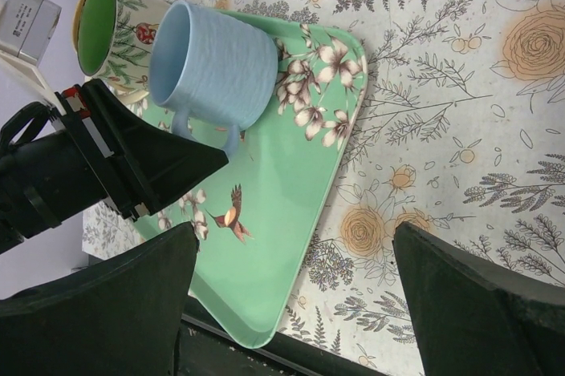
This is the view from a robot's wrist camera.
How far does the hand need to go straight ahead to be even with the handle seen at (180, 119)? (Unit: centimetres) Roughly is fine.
16 centimetres.
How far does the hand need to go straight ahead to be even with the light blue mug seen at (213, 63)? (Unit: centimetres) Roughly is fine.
18 centimetres.
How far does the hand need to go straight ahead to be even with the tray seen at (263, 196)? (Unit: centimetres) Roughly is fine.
14 centimetres.
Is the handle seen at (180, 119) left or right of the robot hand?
Left.
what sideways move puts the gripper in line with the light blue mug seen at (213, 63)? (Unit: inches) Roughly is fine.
Left 3 inches.
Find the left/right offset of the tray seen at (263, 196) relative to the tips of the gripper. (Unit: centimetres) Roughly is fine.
Left 3 centimetres.
